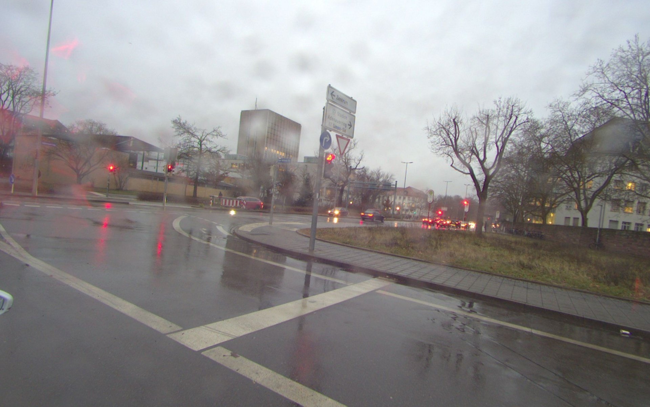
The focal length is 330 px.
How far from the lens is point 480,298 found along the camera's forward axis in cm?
757

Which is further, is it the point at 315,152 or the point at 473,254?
the point at 473,254

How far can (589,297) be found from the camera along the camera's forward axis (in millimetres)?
8305

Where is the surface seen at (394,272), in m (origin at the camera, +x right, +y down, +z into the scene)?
(1.83, 1.54, 8.93)

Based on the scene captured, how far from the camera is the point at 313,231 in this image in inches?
633

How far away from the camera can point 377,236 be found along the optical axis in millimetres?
16206

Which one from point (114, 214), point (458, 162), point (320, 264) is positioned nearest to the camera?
point (320, 264)

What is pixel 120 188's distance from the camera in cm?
4776

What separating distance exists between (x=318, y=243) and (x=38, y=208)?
9.25 m

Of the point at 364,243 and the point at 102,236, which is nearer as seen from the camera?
the point at 102,236

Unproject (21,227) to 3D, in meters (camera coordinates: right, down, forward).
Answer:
(-9.44, 0.45, 10.33)

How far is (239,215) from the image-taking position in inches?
1248

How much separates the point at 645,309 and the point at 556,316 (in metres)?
2.84

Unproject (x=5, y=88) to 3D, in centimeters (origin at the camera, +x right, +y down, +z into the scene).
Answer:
(-1162, -430, 1208)

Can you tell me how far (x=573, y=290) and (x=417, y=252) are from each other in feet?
16.3

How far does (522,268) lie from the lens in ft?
36.4

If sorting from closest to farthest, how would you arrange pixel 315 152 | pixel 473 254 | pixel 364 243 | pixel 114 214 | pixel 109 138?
pixel 315 152, pixel 473 254, pixel 364 243, pixel 114 214, pixel 109 138

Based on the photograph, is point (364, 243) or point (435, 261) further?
point (364, 243)

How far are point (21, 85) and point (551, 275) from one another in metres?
19.5

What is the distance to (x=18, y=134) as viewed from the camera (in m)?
12.4

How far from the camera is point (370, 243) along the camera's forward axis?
13878 millimetres

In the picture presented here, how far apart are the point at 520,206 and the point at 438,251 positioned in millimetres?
58715

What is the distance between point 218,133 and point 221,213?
2857 centimetres
